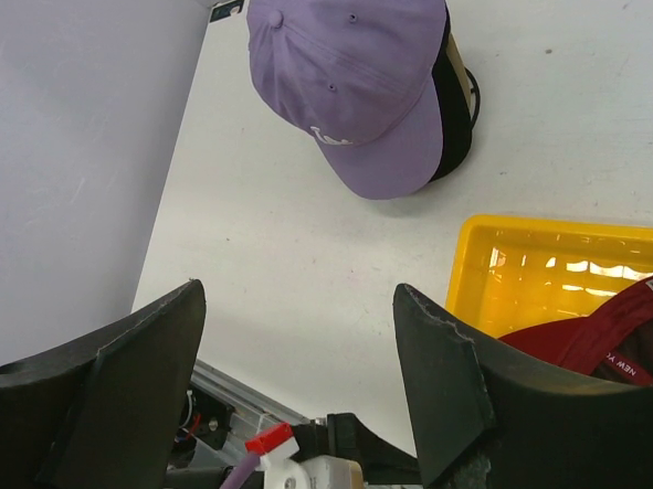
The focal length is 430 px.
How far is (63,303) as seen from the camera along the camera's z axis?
83.3 cm

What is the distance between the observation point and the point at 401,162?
0.451 m

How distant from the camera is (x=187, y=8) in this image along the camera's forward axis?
93.5cm

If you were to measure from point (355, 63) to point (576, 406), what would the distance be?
0.355m

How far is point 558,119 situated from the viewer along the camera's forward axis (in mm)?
453

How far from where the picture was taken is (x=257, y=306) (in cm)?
66.6

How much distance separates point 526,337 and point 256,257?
1.354 feet

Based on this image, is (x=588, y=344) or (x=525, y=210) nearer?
(x=588, y=344)

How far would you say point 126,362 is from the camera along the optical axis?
0.087 meters

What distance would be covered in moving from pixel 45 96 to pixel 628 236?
0.888 m

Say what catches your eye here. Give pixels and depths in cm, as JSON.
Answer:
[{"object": "black hat", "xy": [455, 109], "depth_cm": 43.7}, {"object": "lavender hat", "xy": [349, 72], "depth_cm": 36.3}, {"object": "tan hat", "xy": [457, 64], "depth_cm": 43.1}]

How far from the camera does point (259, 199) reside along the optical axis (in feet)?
2.339

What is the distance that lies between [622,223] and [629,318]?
0.088 m

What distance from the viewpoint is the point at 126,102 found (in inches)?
34.12

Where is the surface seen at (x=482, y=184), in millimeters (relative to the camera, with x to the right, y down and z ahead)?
(175, -67, 489)

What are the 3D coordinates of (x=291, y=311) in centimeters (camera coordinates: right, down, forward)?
(-5.1, 9.7, 62.2)

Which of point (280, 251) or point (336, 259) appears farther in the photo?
point (280, 251)

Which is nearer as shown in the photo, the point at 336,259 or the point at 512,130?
the point at 512,130
